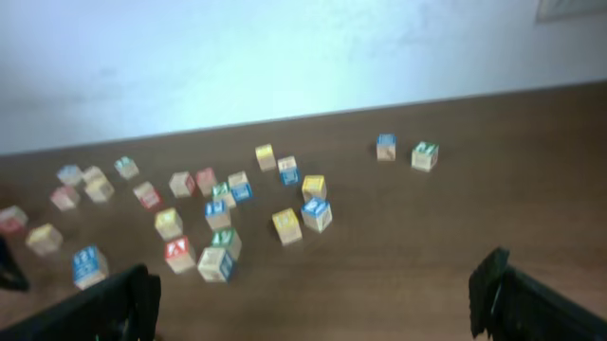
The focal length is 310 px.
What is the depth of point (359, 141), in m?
0.60
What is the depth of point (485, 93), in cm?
64.3
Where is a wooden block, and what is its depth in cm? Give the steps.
Location: (45, 238)
Opposite edges: (34, 229), (54, 250)
Size in the image = √((54 - 34)² + (250 - 229)²) = 29 px
True size ≈ 4.9 cm
Depth = focal length × true size / size in the image = 310 × 4.9 / 29 = 52.4 cm
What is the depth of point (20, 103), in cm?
78.2
